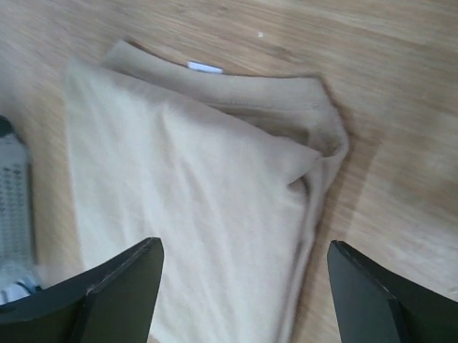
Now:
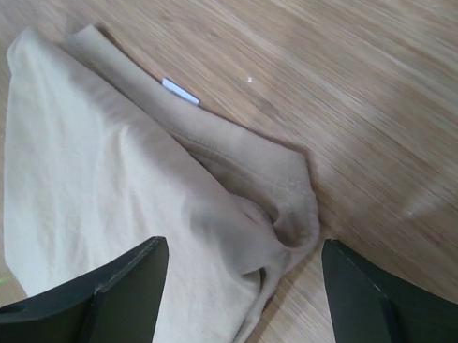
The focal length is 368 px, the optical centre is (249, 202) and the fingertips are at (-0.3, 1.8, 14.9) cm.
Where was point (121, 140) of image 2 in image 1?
[164, 117]
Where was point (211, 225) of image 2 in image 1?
[255, 160]
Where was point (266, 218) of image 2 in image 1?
[300, 143]
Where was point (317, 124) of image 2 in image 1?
[325, 50]
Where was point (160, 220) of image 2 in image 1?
[211, 173]
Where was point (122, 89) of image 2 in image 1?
[156, 83]
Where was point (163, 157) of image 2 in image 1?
[203, 118]
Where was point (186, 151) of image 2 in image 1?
[221, 112]
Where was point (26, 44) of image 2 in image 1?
[73, 69]
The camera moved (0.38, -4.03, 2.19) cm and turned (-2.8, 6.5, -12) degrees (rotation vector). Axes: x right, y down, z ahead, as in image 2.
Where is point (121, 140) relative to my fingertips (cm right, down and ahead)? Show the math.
Match in image 1: (164, 117)
Lens distortion: small
With the camera's turn undone = (164, 117) rotated by (2.8, -6.5, 12) degrees = (140, 74)
Disparity in y = 74 - 140 = -66 px
Pixels from centre = 74 - 202 = -128 px
Depth = (focal length × move down - pixels from centre × move ahead) / disparity = (368 × (-4.03) - (-128) × 2.19) / (-66) = (-1483.04 - (-280.32)) / (-66) = -1202.72 / (-66) = 18.2 cm
Right of the camera = (x - centre x) × depth / focal length = (121 - 249) × 18.2 / 368 = -6.3 cm
Down from the camera = (y - centre y) × depth / focal length = (140 - 202) × 18.2 / 368 = -3.1 cm
Offset = (right, down, depth) - fingertips = (-6.3, -3.1, 18.2) - (-0.3, 1.8, 14.9) = (-6.0, -4.9, 3.3) cm
Between the fingers? no
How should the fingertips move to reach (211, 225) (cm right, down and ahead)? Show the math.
Match in image 1: (255, 160)
Lens distortion: small
With the camera's turn undone = (255, 160) rotated by (2.8, -6.5, 12) degrees = (224, 139)
Disparity in y = 139 - 225 = -86 px
Pixels from centre = 139 - 202 = -63 px
Depth = (focal length × move down - pixels from centre × move ahead) / disparity = (368 × (-4.03) - (-63) × 2.19) / (-86) = (-1483.04 - (-137.97)) / (-86) = -1345.07 / (-86) = 15.6 cm
Right of the camera = (x - centre x) × depth / focal length = (211 - 249) × 15.6 / 368 = -1.6 cm
Down from the camera = (y - centre y) × depth / focal length = (225 - 202) × 15.6 / 368 = 1.0 cm
Offset = (right, down, depth) - fingertips = (-1.6, 1.0, 15.6) - (-0.3, 1.8, 14.9) = (-1.3, -0.8, 0.7) cm
Between the fingers? maybe
